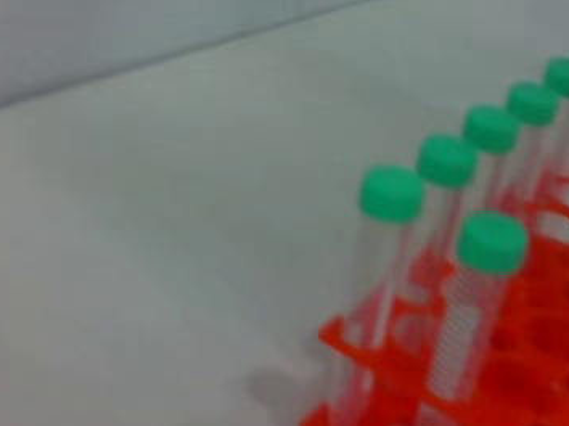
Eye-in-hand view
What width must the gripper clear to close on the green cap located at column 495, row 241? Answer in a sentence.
The real-world width of the green cap located at column 495, row 241 is close to 0.020 metres.
